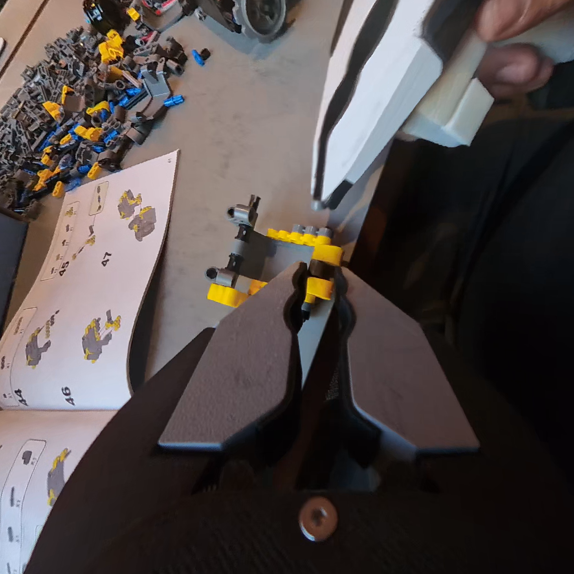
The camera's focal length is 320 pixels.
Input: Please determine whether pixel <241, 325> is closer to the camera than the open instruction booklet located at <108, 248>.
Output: Yes
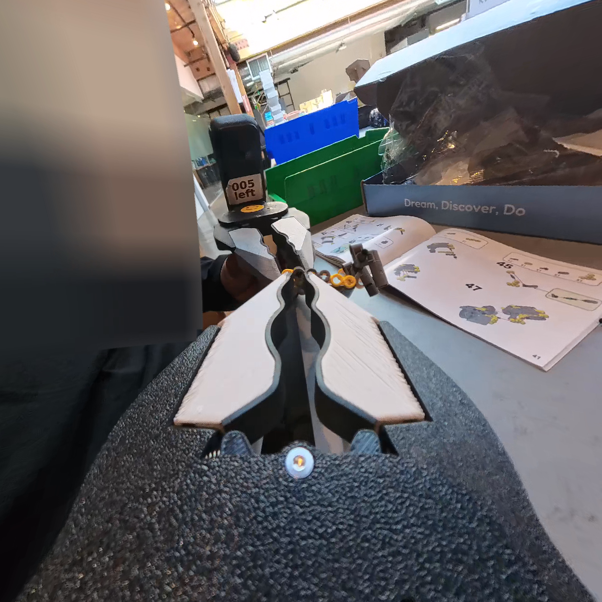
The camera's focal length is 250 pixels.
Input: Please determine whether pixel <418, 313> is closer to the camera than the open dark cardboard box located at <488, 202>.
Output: Yes
